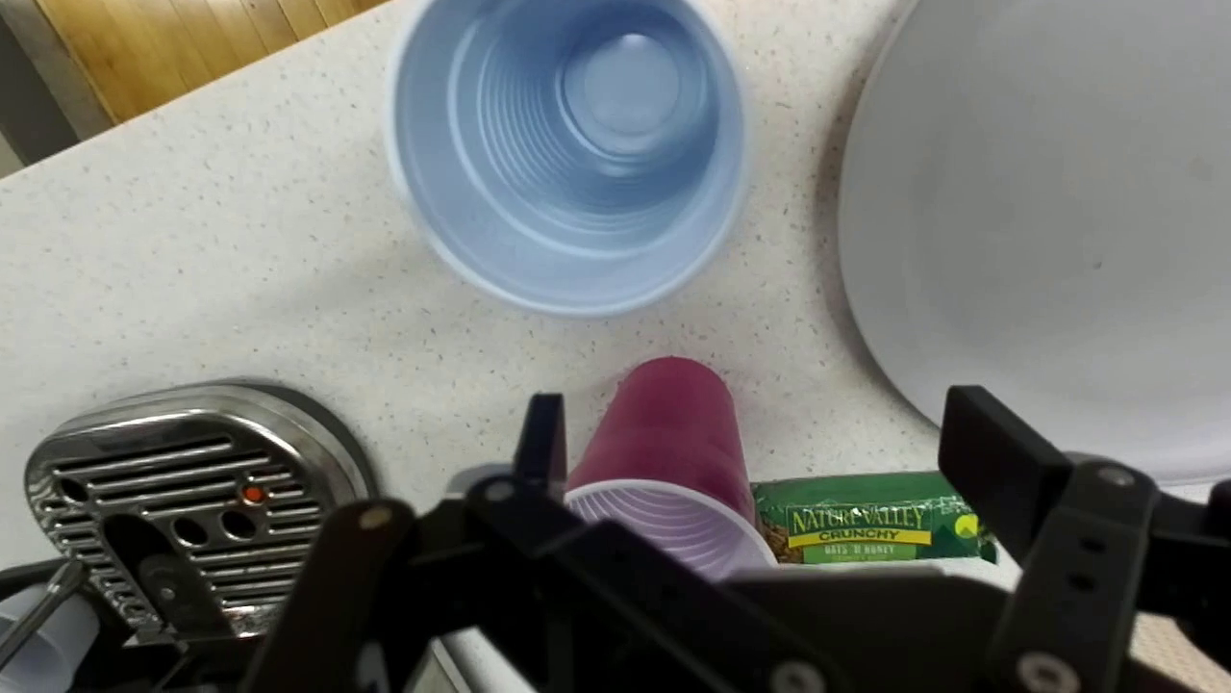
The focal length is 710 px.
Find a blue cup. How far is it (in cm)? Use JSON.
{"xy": [565, 126], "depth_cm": 26.5}
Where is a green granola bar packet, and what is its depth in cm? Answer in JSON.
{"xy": [866, 516], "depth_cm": 33.8}
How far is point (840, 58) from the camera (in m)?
0.267
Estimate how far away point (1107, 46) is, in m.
0.251
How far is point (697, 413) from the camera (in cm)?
26.9
